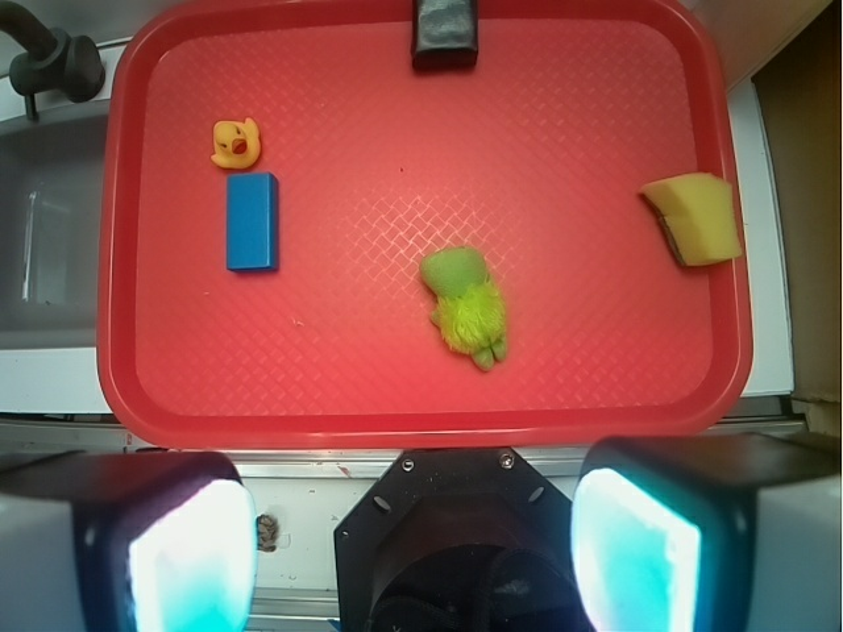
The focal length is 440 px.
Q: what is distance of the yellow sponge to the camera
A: 9.9 in.
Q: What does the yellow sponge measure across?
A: 1.7 in.
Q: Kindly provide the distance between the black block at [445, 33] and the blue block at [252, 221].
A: 6.7 in.
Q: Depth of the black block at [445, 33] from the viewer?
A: 10.4 in.
